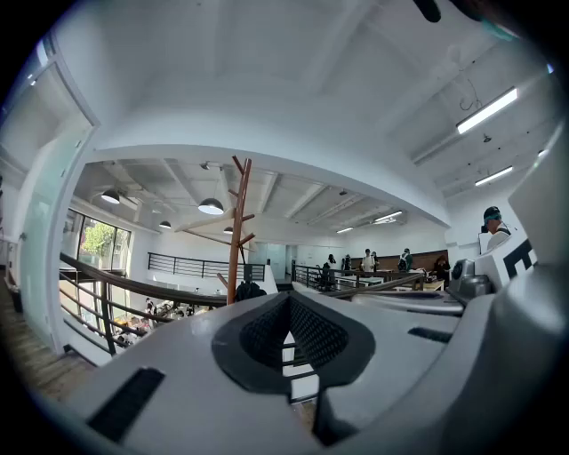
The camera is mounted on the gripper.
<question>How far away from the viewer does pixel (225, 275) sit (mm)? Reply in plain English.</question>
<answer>From where the picture was taken, pixel (225, 275) is about 5672 mm away.</answer>
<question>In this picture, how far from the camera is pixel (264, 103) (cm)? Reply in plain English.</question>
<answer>Pixel (264, 103) lies at roughly 131.5 cm from the camera.</answer>
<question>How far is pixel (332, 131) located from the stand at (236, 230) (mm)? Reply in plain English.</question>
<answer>In the real scene, pixel (332, 131) and the stand at (236, 230) are separated by 1789 mm, point to point.</answer>
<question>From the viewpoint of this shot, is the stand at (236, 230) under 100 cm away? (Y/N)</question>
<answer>Y</answer>
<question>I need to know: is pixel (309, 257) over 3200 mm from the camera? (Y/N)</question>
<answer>Y</answer>
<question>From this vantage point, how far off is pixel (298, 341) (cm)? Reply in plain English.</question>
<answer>The distance from the camera to pixel (298, 341) is 8.2 cm.</answer>
